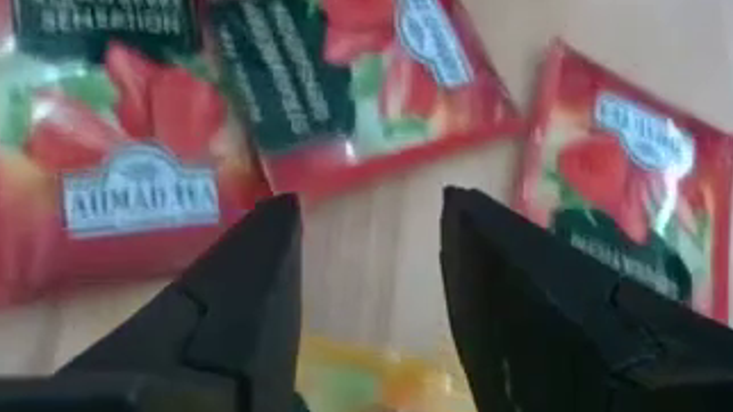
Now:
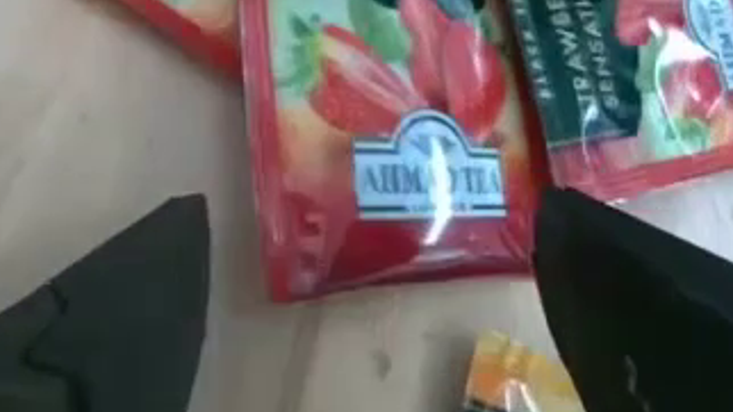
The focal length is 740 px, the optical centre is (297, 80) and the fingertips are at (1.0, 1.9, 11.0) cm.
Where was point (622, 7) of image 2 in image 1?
[331, 36]
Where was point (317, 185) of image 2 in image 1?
[31, 217]
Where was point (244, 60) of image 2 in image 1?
out of view
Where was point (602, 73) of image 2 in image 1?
[311, 93]
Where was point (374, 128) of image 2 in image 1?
[83, 166]
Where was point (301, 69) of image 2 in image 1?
[17, 129]
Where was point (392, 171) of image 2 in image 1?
[102, 198]
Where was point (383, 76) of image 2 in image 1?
[92, 124]
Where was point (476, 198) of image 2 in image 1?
[188, 209]
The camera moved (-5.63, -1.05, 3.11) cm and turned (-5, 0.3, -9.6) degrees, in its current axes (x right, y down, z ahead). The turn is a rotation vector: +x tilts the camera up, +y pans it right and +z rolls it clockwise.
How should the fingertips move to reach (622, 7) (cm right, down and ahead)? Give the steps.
In image 1: (331, 36)
Lens distortion: small
Without the rotation = (331, 36) rotated by (5, -0.3, 9.6) degrees = (340, -23)
Shift in x = 340 - 622 = -282 px
Pixels from centre = 340 - 297 = 43 px
Depth = (focal length * move right - pixels from centre * move ahead) / shift = (740 * (-5.63) - 43 * 3.11) / (-282) = (-4166.2 - 133.73) / (-282) = -4299.93 / (-282) = 15.2 cm
Right of the camera = (x - centre x) * depth / focal length = (622 - 297) * 15.2 / 740 = 6.7 cm
Down from the camera = (y - centre y) * depth / focal length = (7 - 80) * 15.2 / 740 = -1.5 cm
From the fingertips = (right, down, depth) - fingertips = (6.7, -1.5, 15.2) - (1.0, 1.9, 11.0) = (5.7, -3.4, 4.2) cm
Is that point where the fingertips would close? no
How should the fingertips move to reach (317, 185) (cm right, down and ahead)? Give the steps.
In image 1: (31, 217)
Lens distortion: small
Without the rotation = (31, 217) rotated by (5, -0.3, 9.6) degrees = (16, 106)
Shift in x = 16 - 317 = -301 px
Pixels from centre = 16 - 297 = -281 px
Depth = (focal length * move right - pixels from centre * move ahead) / shift = (740 * (-5.63) - (-281) * 3.11) / (-301) = (-4166.2 - (-873.91)) / (-301) = -3292.29 / (-301) = 10.9 cm
Right of the camera = (x - centre x) * depth / focal length = (317 - 297) * 10.9 / 740 = 0.3 cm
Down from the camera = (y - centre y) * depth / focal length = (185 - 80) * 10.9 / 740 = 1.5 cm
From the fingertips = (right, down, depth) - fingertips = (0.3, 1.5, 10.9) - (1.0, 1.9, 11.0) = (-0.7, -0.4, -0.1) cm
Is that point where the fingertips would close? yes
